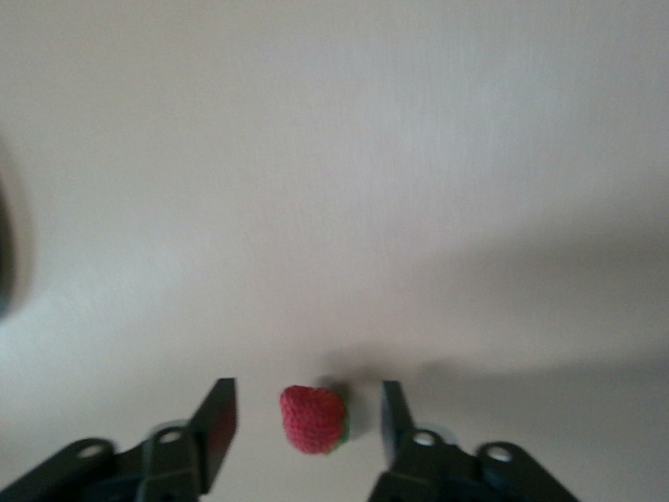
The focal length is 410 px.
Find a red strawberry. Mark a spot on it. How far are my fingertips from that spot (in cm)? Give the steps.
Where the fingertips would meet: pixel (310, 400), depth ≈ 16.4 cm
Red strawberry: pixel (315, 412), depth ≈ 16.8 cm
Forward = object depth - fingertip depth = 16.8 - 16.4 = 0.4 cm
Right of the fingertips ≈ 0.2 cm
Down from the fingertips ≈ 0.7 cm
Straight-line distance = sqrt(forward^2 + right^2 + down^2) = sqrt(0.4^2 + 0.2^2 + 0.7^2) = 0.8 cm
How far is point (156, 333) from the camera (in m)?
0.26
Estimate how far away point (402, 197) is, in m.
0.18
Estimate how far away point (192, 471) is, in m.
0.10
